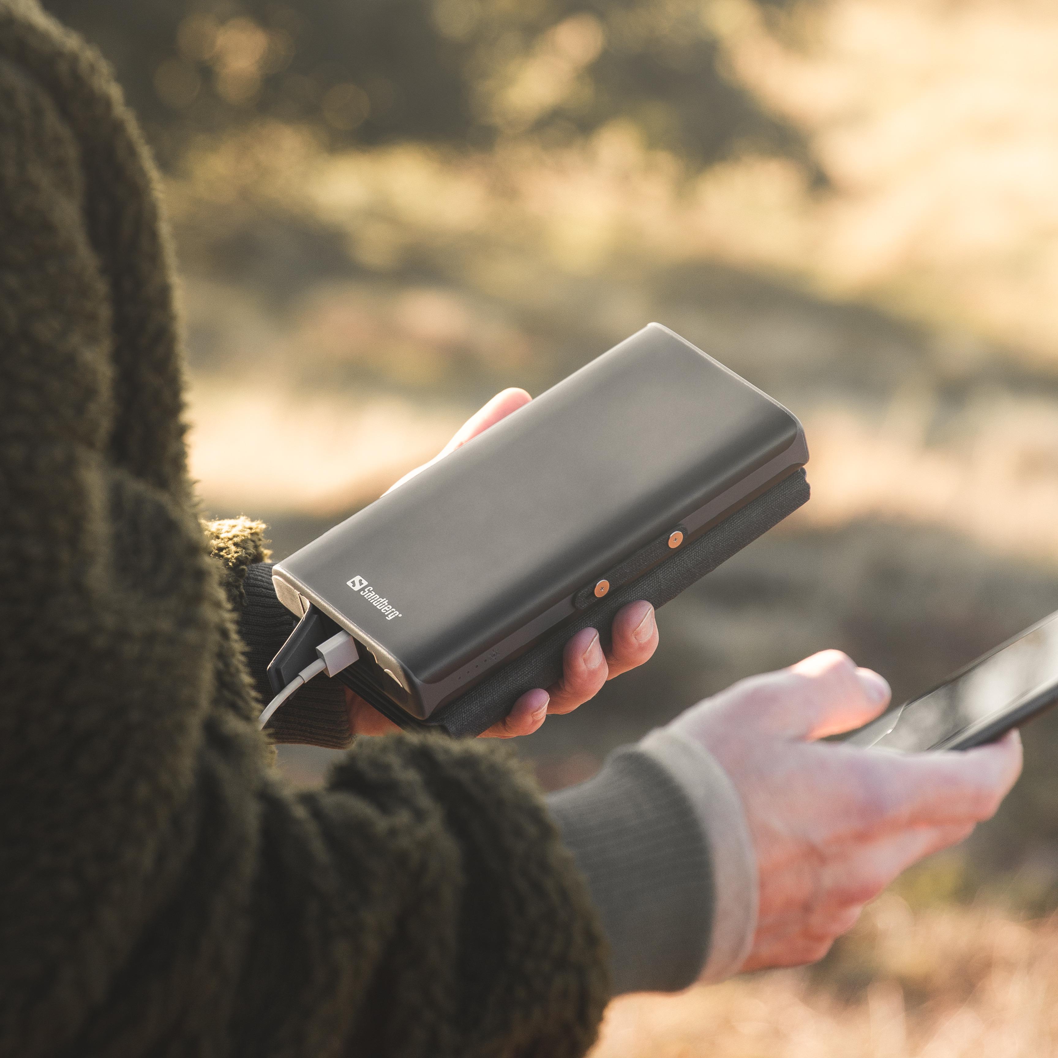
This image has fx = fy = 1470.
Q: which of the grey sleeve cuff near (665,863) and the white usb cable does the camera see from farther away
A: the white usb cable
Q: The white usb cable near (324,662) is how far from the grey sleeve cuff near (665,863)?
A: 16.3 centimetres
